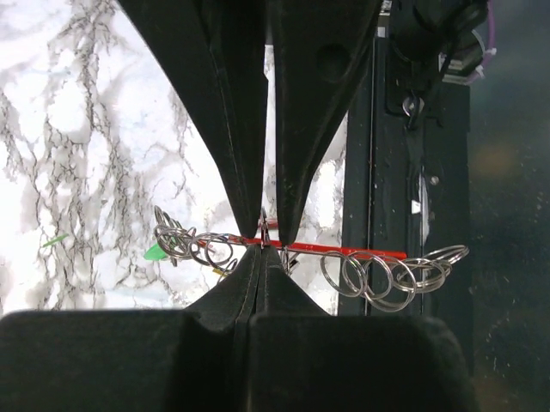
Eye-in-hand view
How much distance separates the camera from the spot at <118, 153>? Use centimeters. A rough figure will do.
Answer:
39 centimeters
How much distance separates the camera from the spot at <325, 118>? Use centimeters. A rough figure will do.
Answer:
9 centimeters
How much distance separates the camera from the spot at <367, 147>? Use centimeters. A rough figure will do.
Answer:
42 centimeters
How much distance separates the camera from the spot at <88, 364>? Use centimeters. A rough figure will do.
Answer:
3 centimeters
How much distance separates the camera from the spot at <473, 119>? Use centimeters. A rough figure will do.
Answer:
44 centimeters
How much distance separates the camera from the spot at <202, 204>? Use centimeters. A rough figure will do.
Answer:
39 centimeters
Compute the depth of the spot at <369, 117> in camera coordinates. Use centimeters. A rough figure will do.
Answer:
43 centimeters
